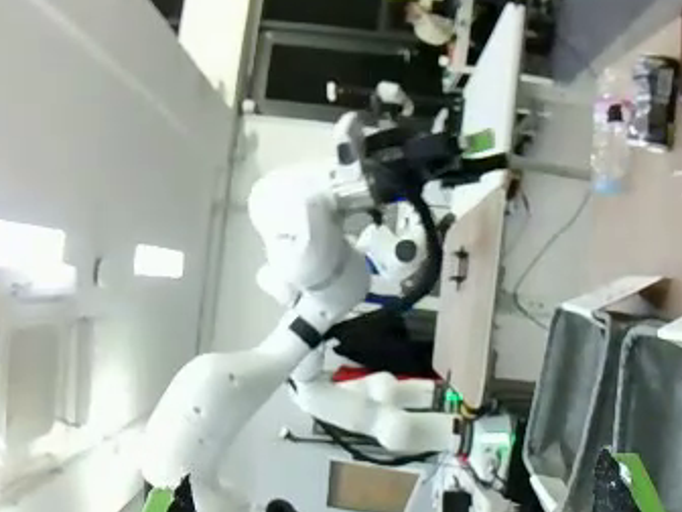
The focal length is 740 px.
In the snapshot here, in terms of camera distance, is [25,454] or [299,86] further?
[299,86]

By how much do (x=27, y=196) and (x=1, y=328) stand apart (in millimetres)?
498

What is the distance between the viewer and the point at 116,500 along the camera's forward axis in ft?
11.896

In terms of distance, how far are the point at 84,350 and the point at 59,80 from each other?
1.202m

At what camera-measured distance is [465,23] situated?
173.85 inches

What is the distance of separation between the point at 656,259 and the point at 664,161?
118 mm

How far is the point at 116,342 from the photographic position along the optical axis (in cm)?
358.3

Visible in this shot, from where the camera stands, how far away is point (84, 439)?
3.227 m

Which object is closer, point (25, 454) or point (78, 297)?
point (25, 454)

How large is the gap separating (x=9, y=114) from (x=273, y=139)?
9.739 feet

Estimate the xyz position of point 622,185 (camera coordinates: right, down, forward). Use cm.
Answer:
(38.3, -10.0, 95.9)

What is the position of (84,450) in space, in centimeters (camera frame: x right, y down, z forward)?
(-120.4, 88.4, 321.6)

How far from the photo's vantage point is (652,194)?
2.761 ft

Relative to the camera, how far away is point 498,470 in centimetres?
195.0

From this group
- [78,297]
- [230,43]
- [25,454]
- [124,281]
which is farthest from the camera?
[230,43]

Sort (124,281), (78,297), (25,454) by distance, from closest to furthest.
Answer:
1. (25,454)
2. (78,297)
3. (124,281)

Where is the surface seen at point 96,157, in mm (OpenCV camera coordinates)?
(-1091, -448, 3163)

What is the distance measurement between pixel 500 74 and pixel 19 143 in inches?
67.05

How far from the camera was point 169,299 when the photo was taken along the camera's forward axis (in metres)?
4.396

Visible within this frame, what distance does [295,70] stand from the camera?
5.170m

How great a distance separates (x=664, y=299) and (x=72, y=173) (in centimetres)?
265.8

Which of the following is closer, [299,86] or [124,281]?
[124,281]

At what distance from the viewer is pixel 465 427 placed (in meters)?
2.043
